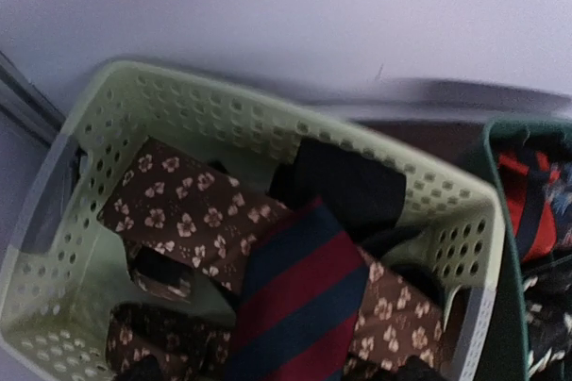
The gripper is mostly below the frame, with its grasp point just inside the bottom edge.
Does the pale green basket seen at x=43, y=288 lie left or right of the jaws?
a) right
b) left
b
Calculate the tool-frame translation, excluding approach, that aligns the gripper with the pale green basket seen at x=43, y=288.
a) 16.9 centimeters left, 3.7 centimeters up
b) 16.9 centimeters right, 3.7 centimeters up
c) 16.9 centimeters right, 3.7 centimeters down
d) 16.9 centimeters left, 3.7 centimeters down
d
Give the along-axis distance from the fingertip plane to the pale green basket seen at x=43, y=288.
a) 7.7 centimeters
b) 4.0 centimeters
a
